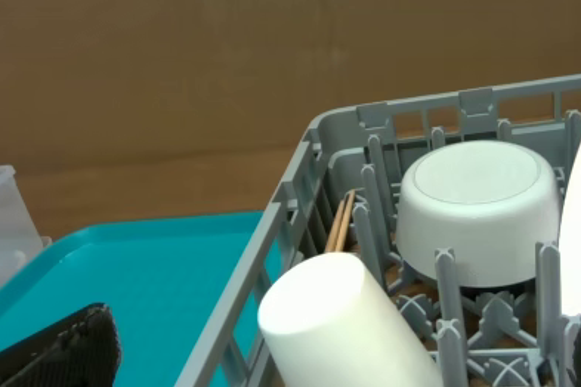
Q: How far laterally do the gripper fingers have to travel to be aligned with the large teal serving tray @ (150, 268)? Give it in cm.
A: left 19.1 cm
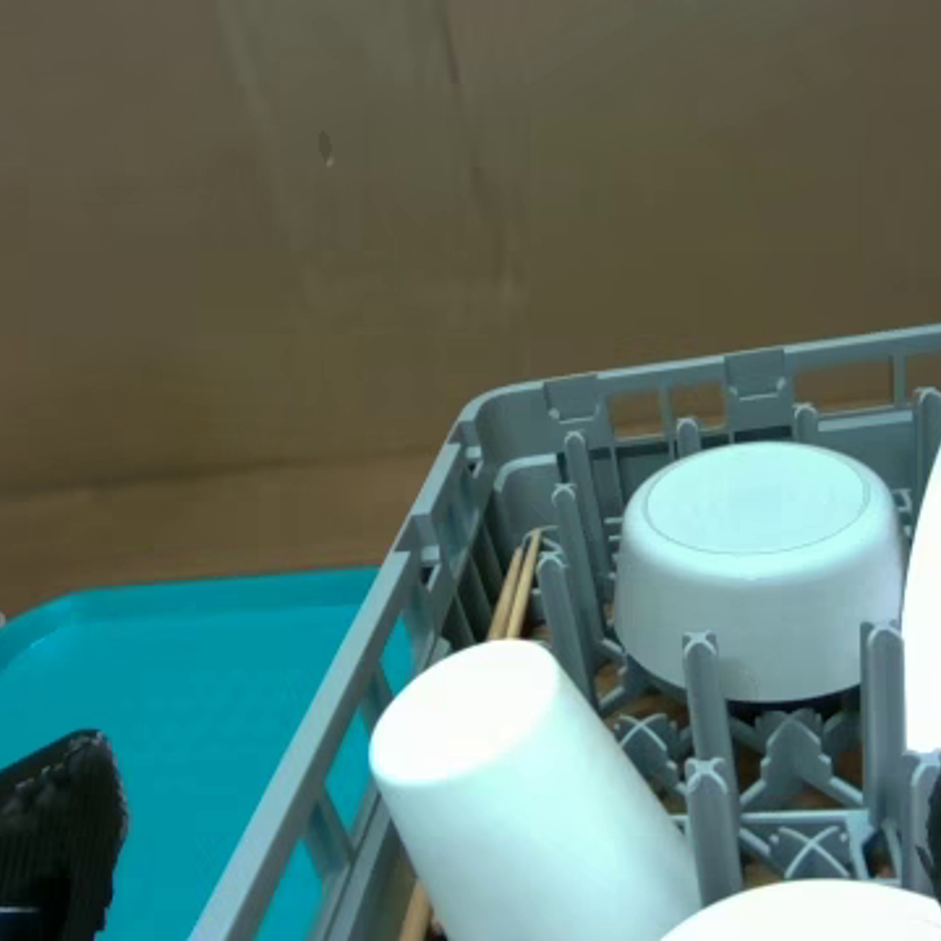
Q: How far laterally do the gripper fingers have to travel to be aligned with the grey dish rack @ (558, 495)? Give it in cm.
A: right 1.4 cm
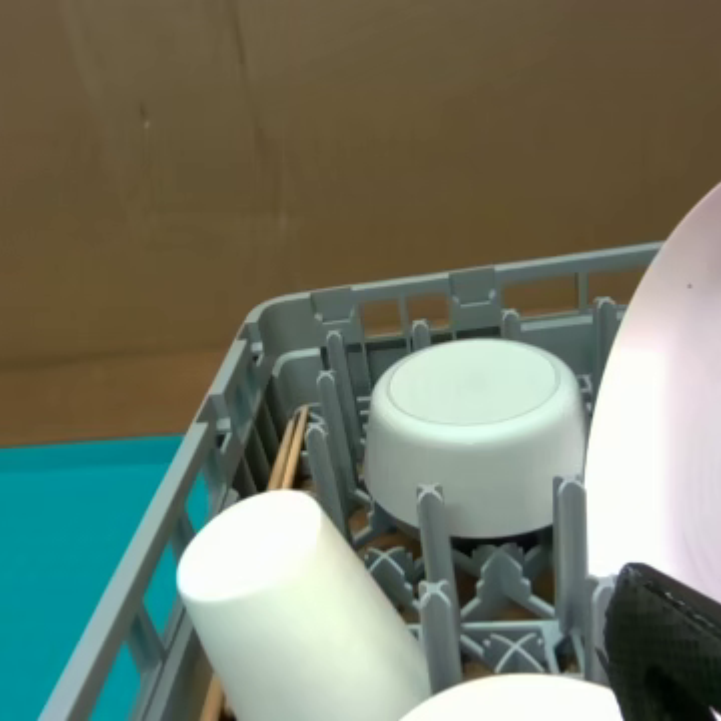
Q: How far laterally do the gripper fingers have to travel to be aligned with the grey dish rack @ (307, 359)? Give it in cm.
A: right 0.7 cm
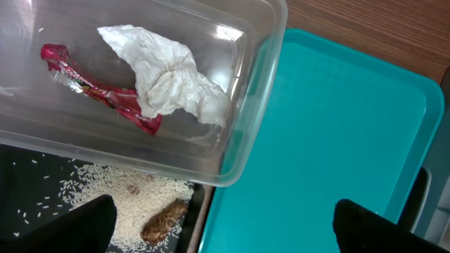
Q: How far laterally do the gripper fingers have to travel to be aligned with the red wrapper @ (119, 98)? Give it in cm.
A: left 11.8 cm
